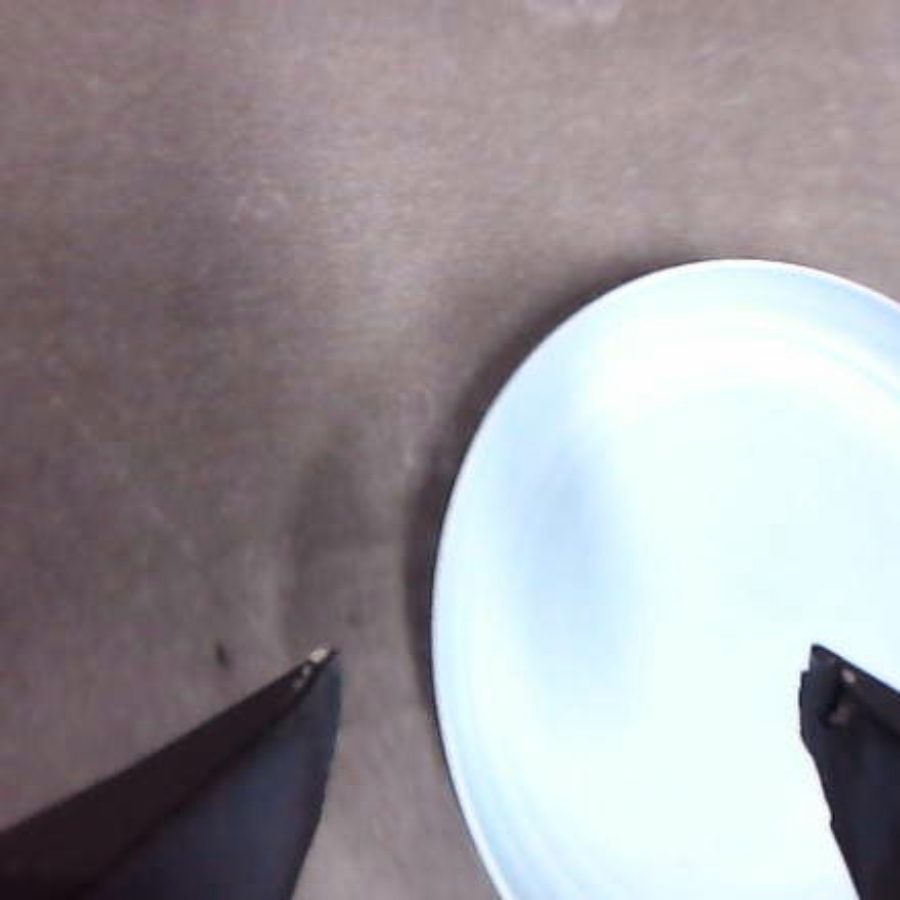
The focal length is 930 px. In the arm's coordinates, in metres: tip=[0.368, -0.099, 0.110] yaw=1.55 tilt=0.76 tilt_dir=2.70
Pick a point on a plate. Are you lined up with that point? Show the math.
Plate: pixel (745, 465)
Where the gripper would land if lowered straight down: (444, 721)
Gap right in the picture: about 0.085 m
Gap up in the picture: about 0.073 m
Picture right, in the arm's axes = (cos(yaw), sin(yaw)) = (cos(1.55), sin(1.55)) = (0.021, 1.000)
Picture up, in the arm's axes = (-sin(yaw), cos(yaw)) = (-1.000, 0.021)
Move = gap right * picture right + gap up * picture up = 0.085 * (0.021, 1.000) + 0.073 * (-1.000, 0.021) = (-0.071, 0.087) m
Target = tip + move = (0.368, -0.099) + (-0.071, 0.087) = (0.297, -0.012) m
Distance to move = sqrt((-0.071)^2 + 0.087^2) = 0.112 m
Lined up (within 0.02 m)? 0.112 >= 0.02, so no
